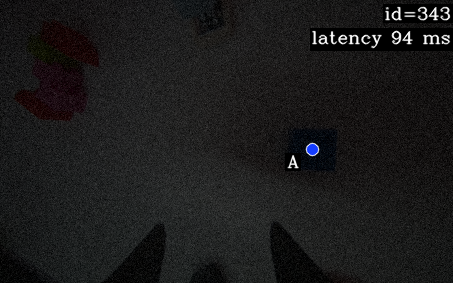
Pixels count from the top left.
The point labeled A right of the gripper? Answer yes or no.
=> Yes
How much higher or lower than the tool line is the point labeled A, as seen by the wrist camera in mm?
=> up 26
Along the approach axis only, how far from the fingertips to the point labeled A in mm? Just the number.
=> 49
